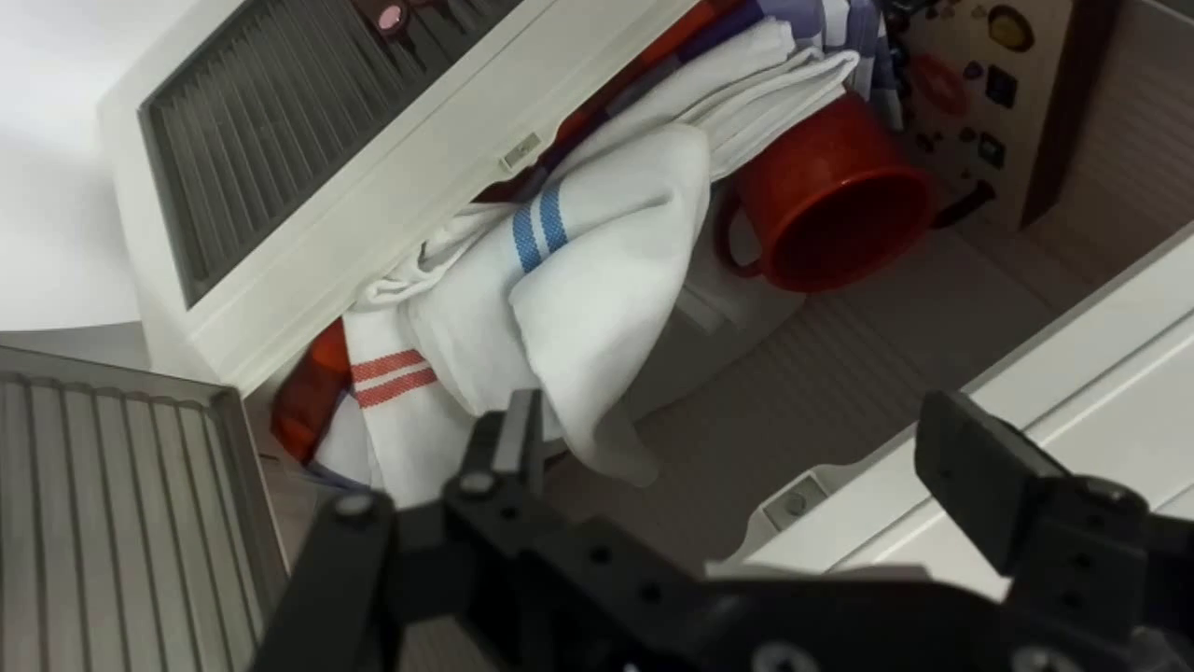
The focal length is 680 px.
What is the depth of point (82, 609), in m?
0.229
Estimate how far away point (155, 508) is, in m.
0.272
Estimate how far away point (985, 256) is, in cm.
46.7
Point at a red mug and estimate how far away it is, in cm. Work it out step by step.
Location: (855, 225)
Opposite edges: (742, 275), (898, 148)
Span in the image = sqrt((898 - 742)^2 + (275 - 148)^2) = 201 px
Real span: about 10.3 cm
Distance = focal length * real span / span in the image = 680 * 10.3 / 201 = 34.8 cm
